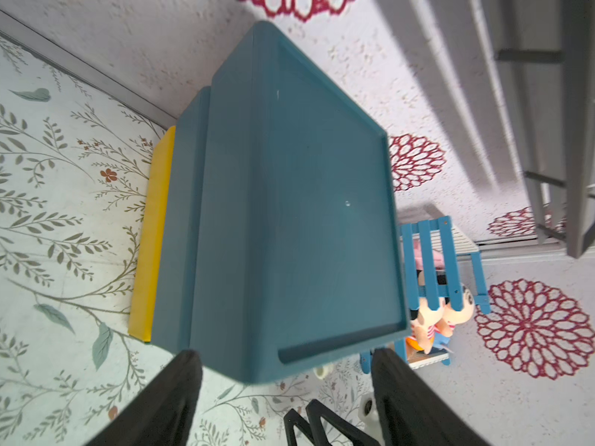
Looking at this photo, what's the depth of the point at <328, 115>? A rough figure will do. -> 8 inches.
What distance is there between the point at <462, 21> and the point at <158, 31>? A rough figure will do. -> 12 inches.
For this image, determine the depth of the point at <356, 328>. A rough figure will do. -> 7 inches.
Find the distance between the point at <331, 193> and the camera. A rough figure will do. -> 7 inches.
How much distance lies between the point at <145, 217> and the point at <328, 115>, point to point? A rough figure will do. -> 8 inches.
